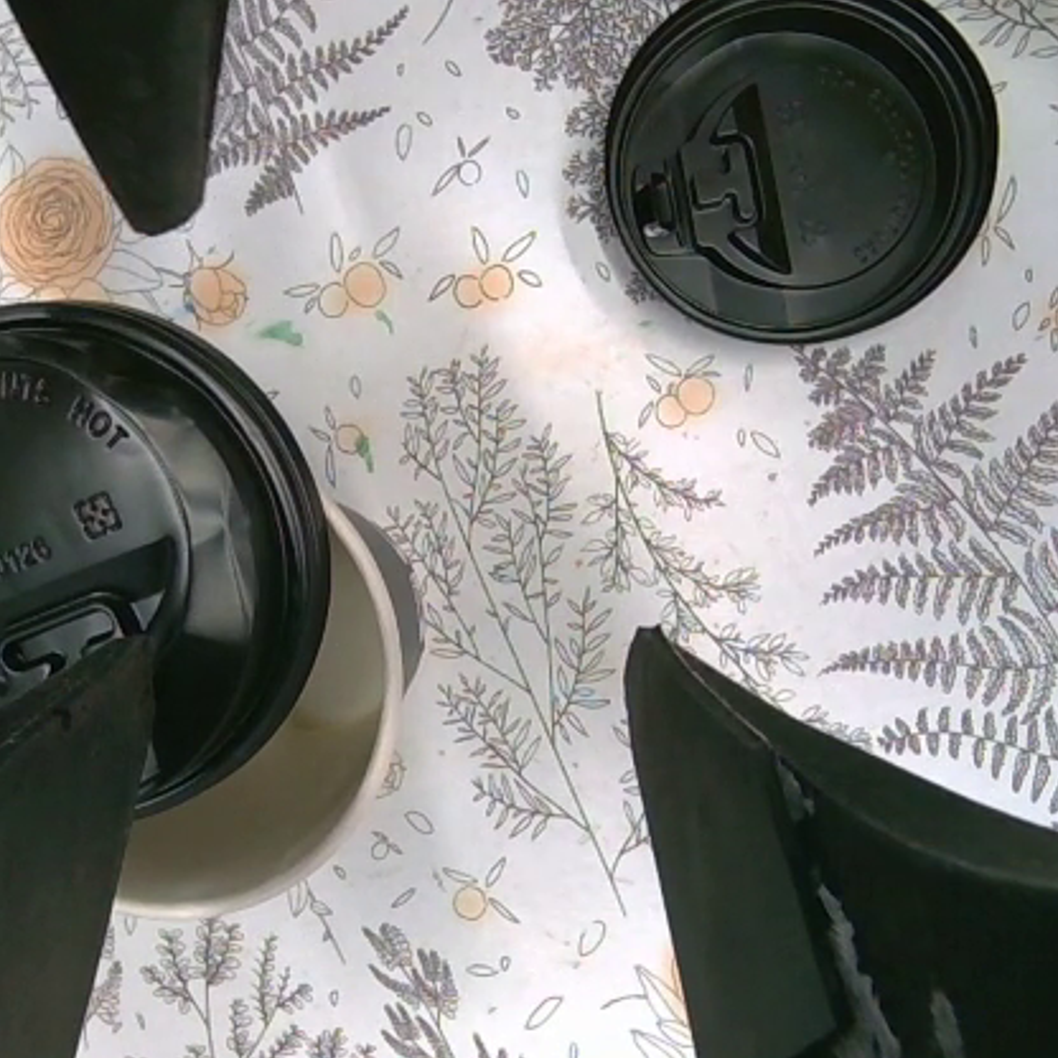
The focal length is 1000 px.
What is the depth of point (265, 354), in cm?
28.5
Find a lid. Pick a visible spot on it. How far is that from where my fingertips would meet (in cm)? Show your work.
Where the fingertips would meet: pixel (388, 661), depth ≈ 14.9 cm
Lid: pixel (799, 138), depth ≈ 25.2 cm
Ahead = object depth − fingertip depth = 25.2 − 14.9 = 10.3 cm
Right of the fingertips ≈ 10.3 cm
Down from the fingertips ≈ -11.9 cm
Distance = √(ahead² + right² + down²) = √(10.3² + 10.3² + (-11.9)²) = 18.8 cm
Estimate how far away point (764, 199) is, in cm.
25.2
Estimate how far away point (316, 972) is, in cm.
28.2
